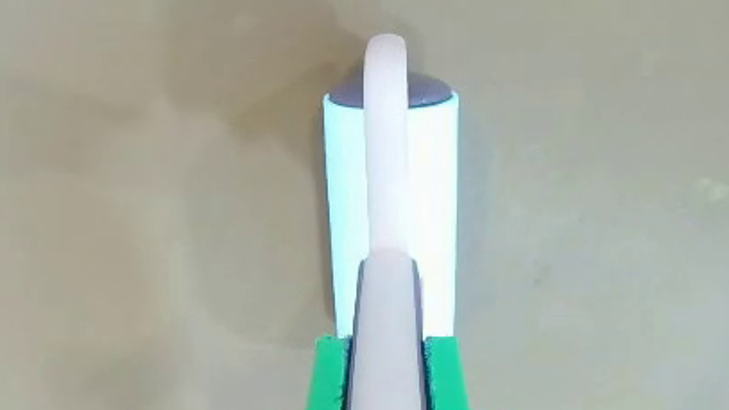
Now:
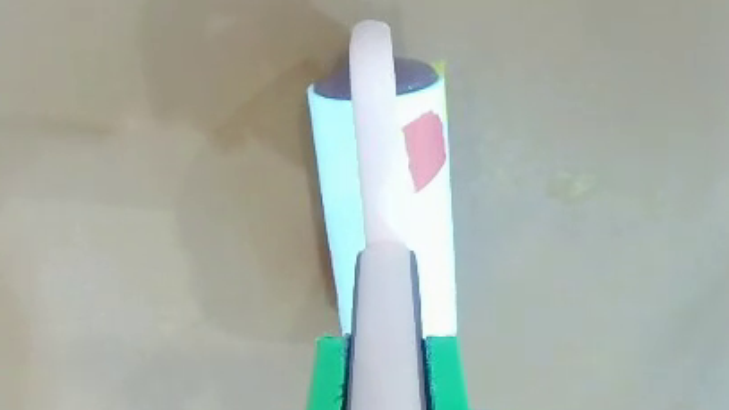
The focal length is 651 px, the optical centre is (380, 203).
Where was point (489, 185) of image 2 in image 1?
[658, 180]
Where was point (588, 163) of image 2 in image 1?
[723, 176]
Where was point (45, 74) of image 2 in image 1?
[370, 18]
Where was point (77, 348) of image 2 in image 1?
[332, 269]
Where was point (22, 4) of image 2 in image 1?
out of view
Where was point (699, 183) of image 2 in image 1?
out of view
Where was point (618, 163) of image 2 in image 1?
out of view
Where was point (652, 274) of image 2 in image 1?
out of view
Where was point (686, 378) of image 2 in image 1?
out of view
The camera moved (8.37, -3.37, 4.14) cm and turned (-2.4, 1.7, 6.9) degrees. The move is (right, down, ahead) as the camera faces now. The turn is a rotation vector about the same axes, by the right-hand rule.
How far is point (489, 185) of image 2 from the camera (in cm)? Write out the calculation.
Match in image 1: (658, 180)
Lens distortion: too large to triangulate
Depth by eye ≈ 27.7 cm
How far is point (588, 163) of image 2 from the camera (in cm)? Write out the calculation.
Match in image 1: (723, 176)
Lens distortion: too large to triangulate
Depth by eye ≈ 30.4 cm
